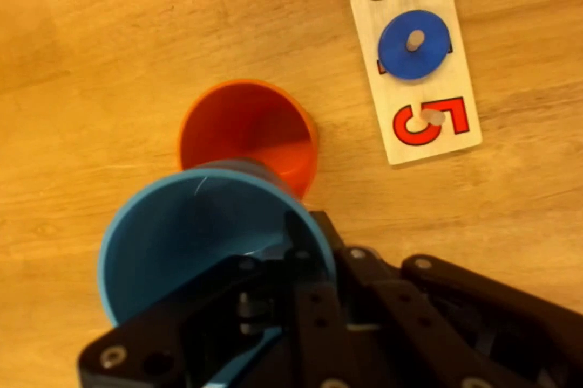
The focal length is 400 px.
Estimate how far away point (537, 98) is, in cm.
23.2
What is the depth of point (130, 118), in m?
0.321
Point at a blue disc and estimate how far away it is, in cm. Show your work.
Pixel: (410, 65)
Endpoints: (388, 25), (440, 64)
Size in pixels = sqrt((440 - 388)**2 + (64 - 25)**2) = 65 px
Real size ~ 3.7 cm
Distance from the camera = focal length * real size / size in pixels = 400 * 3.7 / 65 = 22.8 cm
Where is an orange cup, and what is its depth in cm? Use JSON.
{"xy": [247, 122], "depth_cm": 27.6}
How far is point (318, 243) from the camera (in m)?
0.127
